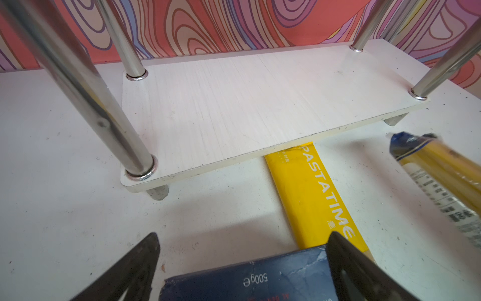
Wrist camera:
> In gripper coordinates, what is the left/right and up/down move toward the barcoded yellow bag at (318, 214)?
9.4 cm right, then 7.2 cm down
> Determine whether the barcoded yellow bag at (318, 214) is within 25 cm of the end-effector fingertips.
yes
